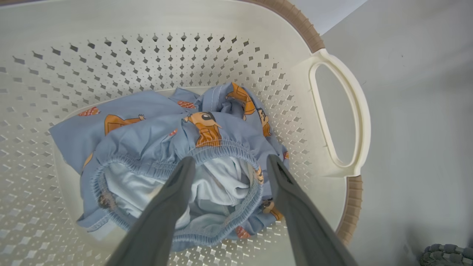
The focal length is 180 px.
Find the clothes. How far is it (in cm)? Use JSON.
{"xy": [155, 137], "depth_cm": 16.6}
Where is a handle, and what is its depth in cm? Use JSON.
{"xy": [344, 110], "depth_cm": 34.4}
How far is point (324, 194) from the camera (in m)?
0.17
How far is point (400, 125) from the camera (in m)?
0.41
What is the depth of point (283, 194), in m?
0.08
